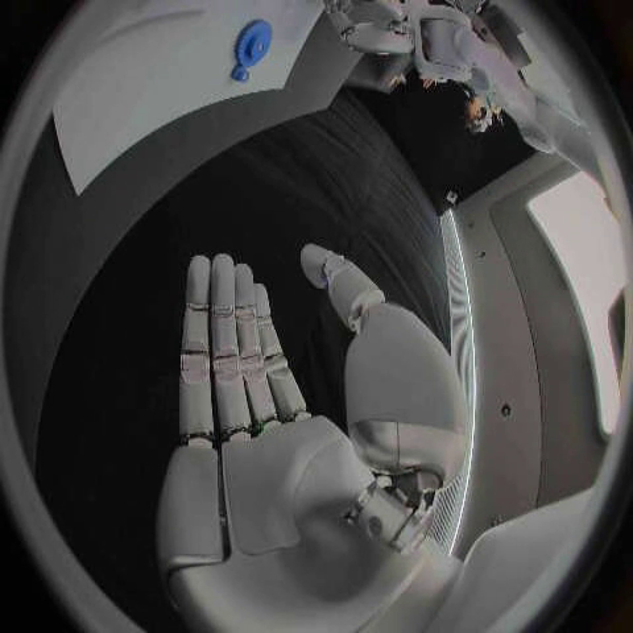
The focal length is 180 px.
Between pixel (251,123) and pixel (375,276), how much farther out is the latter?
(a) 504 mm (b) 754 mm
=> b
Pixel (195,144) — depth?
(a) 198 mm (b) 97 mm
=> a
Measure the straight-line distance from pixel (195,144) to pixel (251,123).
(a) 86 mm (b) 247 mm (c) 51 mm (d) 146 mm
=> d
